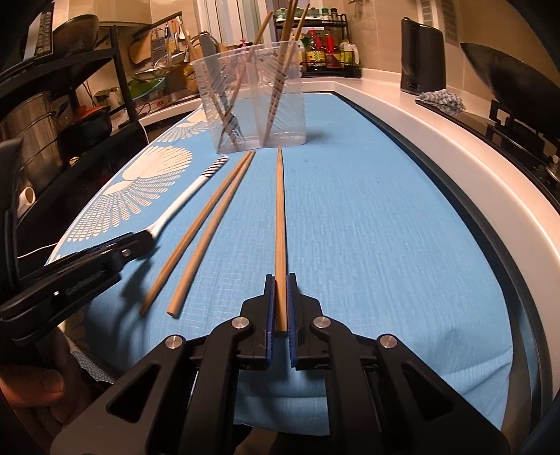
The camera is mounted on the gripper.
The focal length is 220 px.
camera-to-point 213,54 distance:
20 centimetres
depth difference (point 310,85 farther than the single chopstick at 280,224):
46 centimetres
